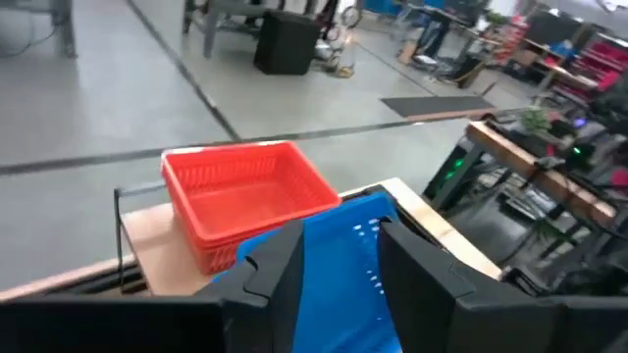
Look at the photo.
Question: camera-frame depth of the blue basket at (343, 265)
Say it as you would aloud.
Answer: Twenty-nine centimetres

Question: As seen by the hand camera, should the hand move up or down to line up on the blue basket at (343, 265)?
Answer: Down

